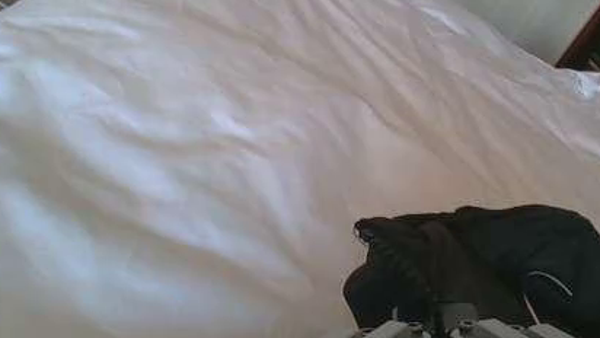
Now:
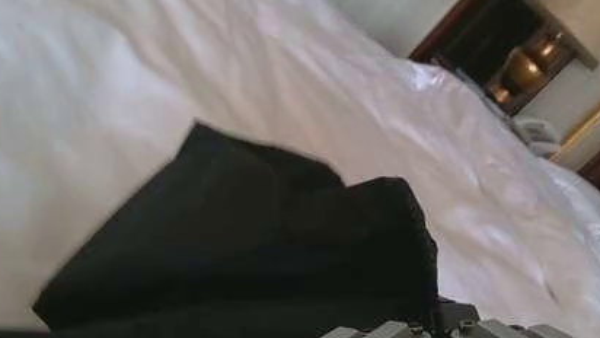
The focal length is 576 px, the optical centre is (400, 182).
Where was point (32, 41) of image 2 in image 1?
[315, 123]
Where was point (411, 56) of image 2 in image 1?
[563, 59]
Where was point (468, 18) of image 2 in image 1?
out of view
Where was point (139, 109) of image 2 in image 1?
[393, 167]
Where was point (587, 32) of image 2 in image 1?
out of view
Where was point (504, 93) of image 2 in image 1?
out of view
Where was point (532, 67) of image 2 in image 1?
out of view
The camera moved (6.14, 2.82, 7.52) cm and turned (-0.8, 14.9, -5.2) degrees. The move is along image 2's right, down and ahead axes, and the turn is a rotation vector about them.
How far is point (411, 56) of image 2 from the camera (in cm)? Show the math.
In image 1: (563, 59)
Lens distortion: small
Without the rotation = (563, 59) rotated by (0.8, -14.9, 5.2) degrees = (420, 64)
Shift in x = 420 − 411 = 9 px, too small to triangulate
Depth by eye ≈ 380.9 cm
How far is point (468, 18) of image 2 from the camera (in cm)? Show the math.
In image 1: out of view, so can't triangulate
Depth by eye ≈ 367.4 cm
